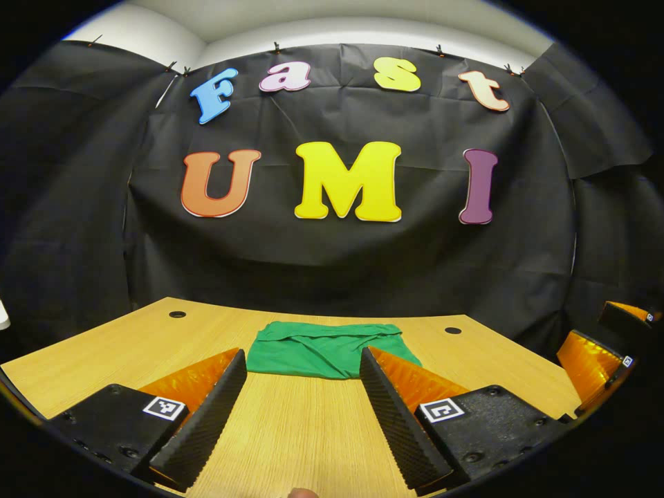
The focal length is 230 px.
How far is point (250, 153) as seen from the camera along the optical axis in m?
0.701

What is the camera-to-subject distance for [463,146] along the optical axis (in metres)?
0.606

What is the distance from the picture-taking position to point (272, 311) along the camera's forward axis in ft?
2.390

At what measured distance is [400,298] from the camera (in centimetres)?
71.2

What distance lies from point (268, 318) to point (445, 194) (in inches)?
27.70

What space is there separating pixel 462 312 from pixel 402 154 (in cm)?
66.5

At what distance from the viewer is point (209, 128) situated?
67.5 cm

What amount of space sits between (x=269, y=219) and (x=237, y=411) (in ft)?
2.044

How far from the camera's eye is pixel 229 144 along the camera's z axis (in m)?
0.691

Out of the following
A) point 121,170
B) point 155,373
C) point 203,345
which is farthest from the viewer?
point 121,170

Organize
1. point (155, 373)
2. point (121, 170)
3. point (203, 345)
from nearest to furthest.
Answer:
point (155, 373) < point (203, 345) < point (121, 170)

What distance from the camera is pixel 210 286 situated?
2.347 feet

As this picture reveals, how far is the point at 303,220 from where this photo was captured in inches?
27.87

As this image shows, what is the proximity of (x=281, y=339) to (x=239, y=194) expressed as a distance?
1.801 feet

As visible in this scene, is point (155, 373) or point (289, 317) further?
point (289, 317)

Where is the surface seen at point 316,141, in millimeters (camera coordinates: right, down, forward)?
(-37, -413, 671)

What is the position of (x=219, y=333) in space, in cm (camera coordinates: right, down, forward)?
(-26.9, 23.8, 45.8)

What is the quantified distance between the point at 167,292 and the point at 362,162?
91.2 cm

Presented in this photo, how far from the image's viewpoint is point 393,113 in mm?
620

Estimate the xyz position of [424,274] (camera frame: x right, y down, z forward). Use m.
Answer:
(0.313, 0.095, 0.696)

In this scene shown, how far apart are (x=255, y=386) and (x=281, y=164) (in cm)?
73.3

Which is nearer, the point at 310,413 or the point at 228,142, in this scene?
the point at 310,413

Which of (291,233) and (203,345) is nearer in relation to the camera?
(203,345)
